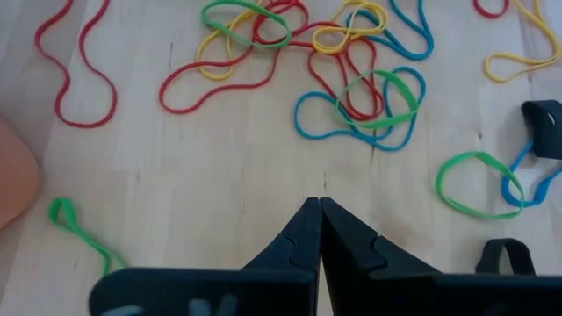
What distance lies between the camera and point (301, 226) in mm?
78

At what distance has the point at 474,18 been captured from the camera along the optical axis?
0.255 m

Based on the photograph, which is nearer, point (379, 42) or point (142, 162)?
point (142, 162)

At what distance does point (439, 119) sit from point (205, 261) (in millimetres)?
208

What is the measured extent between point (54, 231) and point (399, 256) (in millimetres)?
219

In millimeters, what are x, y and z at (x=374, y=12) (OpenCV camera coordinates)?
(80, -130, 248)

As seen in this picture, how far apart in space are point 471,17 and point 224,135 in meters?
0.246

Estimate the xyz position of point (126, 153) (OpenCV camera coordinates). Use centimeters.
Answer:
(-11.3, -0.6, 20.3)

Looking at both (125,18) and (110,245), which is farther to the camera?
(125,18)

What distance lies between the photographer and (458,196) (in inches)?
8.39

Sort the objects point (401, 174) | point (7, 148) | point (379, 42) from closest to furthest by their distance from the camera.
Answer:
point (7, 148) < point (401, 174) < point (379, 42)

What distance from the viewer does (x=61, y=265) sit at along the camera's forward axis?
0.182 metres

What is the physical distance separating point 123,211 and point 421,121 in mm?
232

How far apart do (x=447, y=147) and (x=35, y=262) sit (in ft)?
0.991

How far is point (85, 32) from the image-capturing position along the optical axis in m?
0.223

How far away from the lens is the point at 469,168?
219mm

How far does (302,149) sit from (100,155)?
145 mm

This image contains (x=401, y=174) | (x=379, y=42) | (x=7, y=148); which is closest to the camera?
(x=7, y=148)

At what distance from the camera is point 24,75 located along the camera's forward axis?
8.33 inches

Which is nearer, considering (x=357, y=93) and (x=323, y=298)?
(x=323, y=298)

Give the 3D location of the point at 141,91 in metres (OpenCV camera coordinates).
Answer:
(-0.108, -0.053, 0.215)

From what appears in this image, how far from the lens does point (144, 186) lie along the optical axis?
198 millimetres

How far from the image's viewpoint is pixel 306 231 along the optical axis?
0.249 feet
